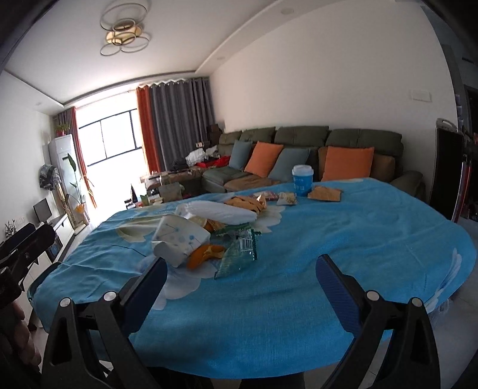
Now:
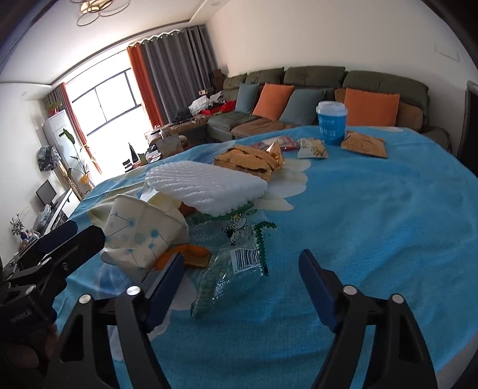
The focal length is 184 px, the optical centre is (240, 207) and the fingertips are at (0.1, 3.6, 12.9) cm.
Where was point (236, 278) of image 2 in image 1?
[241, 254]
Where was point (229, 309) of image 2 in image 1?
[236, 274]
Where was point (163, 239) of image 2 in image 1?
[197, 240]
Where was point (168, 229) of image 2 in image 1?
[200, 235]
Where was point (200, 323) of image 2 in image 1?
[219, 282]
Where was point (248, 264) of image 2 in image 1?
[247, 247]
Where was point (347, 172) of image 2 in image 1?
[308, 212]
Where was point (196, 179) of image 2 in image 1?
[220, 209]
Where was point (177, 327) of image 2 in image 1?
[205, 286]
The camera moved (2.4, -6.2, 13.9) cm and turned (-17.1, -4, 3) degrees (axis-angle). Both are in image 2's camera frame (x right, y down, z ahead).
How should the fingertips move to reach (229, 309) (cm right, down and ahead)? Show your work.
Same point in image 1: (236, 274)
Lens distortion: large, but it has little effect on this depth
Corrected for the turn = (236, 274) rotated by (17.1, 4, -3) degrees = (251, 216)
Parallax in y = 216 - 309 = -93 px
Pixels from centre = 216 - 207 = 9 px
Depth = (focal length * move down - pixels from centre * move ahead) / parallax = (184 * (-6.2) - 9 * 13.9) / (-93) = (-1140.8 - 125.1) / (-93) = -1265.9 / (-93) = 13.6 cm
Right of the camera ~ -0.9 cm
Down from the camera ~ 8.5 cm
From the fingertips = (right, down, depth) - fingertips = (-0.9, 8.5, 13.6) - (0.1, 3.6, 12.9) = (-1.0, 4.9, 0.7) cm
Between the fingers? no
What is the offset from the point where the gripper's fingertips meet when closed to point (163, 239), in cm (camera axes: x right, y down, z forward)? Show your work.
Same point in image 1: (197, 240)
Lens distortion: small
Corrected for the turn = (197, 240) rotated by (17.1, 4, -3) degrees = (211, 186)
Parallax in y = 186 - 239 = -53 px
Pixels from centre = 186 - 207 = -21 px
Depth = (focal length * move down - pixels from centre * move ahead) / parallax = (184 * (-6.2) - (-21) * 13.9) / (-53) = (-1140.8 - (-291.9)) / (-53) = -848.9 / (-53) = 16.0 cm
Right of the camera ~ -7.2 cm
Down from the camera ~ 3.0 cm
From the fingertips = (right, down, depth) - fingertips = (-7.2, 3.0, 16.0) - (0.1, 3.6, 12.9) = (-7.3, -0.6, 3.1) cm
Between the fingers? no
